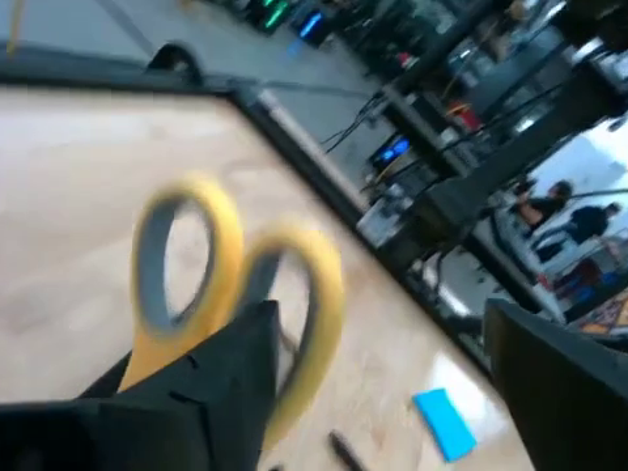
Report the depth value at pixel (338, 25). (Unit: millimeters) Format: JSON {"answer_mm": 5507}
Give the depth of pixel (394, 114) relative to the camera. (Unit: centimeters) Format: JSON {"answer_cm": 108.9}
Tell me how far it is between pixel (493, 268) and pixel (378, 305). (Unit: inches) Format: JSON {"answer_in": 25.3}
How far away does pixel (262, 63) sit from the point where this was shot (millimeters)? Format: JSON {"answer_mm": 3968}
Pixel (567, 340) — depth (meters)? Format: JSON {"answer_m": 0.075}
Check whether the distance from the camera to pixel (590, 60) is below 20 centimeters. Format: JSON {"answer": false}
